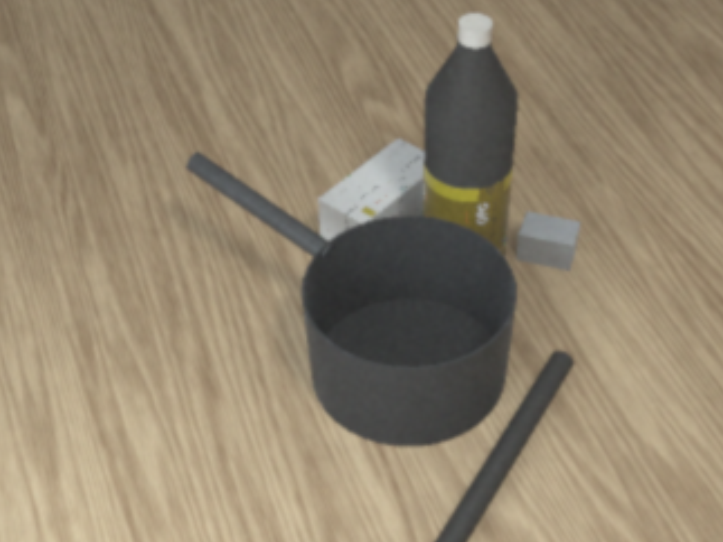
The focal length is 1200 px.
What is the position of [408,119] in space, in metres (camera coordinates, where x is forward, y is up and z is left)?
(1.483, 0.185, -0.059)

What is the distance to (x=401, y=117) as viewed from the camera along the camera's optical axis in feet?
4.88

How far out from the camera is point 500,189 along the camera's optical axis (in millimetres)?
1165

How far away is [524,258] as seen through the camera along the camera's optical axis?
1295 millimetres

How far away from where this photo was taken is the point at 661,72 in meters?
1.55

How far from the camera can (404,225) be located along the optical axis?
1.19 m

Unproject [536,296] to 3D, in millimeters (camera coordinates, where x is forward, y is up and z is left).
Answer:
(1262, -27, -185)

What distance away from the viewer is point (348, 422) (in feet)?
3.71

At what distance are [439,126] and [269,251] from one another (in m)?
0.29

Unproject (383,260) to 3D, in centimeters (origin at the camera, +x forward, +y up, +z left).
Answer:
(121.9, 1.0, -2.3)

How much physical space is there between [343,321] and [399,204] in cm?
14.0

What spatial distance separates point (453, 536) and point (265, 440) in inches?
8.43

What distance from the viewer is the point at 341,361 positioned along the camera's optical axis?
1070 mm

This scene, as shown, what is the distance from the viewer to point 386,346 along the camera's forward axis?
121.3 cm

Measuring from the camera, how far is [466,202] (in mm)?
1162
